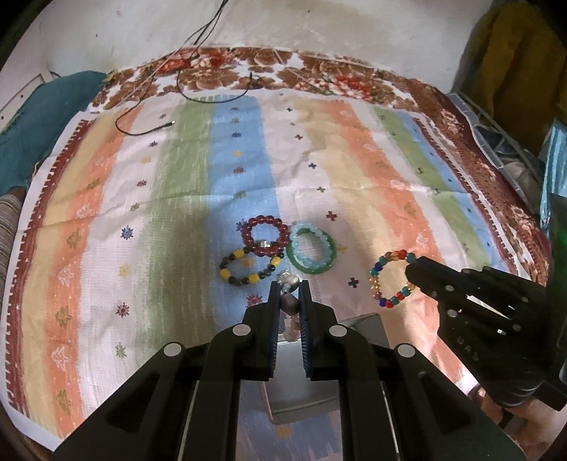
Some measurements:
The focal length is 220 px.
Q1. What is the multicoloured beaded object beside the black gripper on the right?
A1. A beaded bracelet

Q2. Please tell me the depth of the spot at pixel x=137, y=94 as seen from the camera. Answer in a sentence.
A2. The distance from the camera to the spot at pixel x=137, y=94 is 19.8 inches.

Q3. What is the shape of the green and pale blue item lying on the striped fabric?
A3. It is shaped like a round ring.

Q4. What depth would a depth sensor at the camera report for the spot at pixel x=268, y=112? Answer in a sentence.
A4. The camera's distance to the spot at pixel x=268, y=112 comes out to 20.2 inches.

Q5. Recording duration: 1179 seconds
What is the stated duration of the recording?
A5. 1179 seconds

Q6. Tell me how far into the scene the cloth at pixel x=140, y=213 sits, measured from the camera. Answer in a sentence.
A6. Measured from the camera, the cloth at pixel x=140, y=213 is 12.1 inches away.

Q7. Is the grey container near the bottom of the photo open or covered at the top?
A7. Open at the top

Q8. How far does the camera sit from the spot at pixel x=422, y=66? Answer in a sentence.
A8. Along the camera's viewing axis, the spot at pixel x=422, y=66 is 28.5 inches out.

